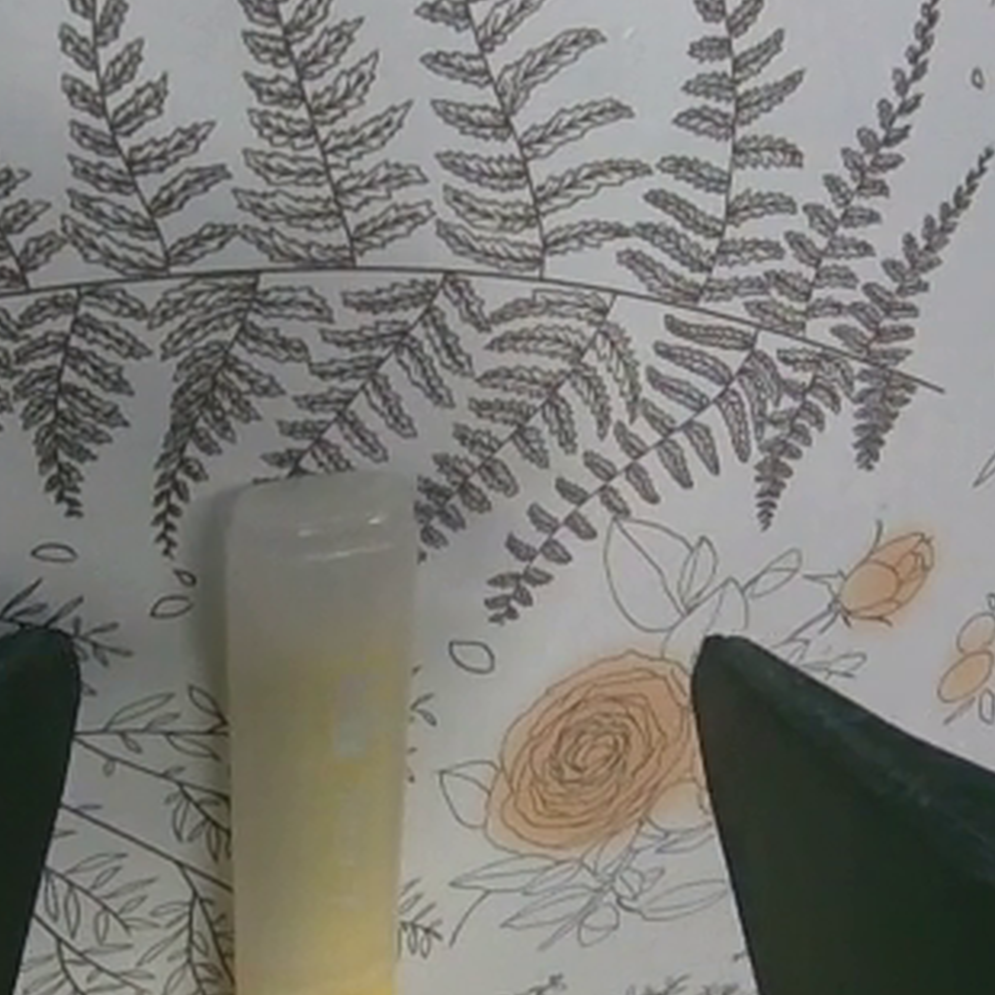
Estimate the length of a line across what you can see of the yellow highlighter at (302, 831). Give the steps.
Physical size ≈ 2.2 cm
Edges: (235, 831), (399, 831)
Apparent size = 399 − 235 = 164 px
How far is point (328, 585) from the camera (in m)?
0.146
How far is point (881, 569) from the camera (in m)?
0.207
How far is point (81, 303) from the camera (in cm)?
13.2
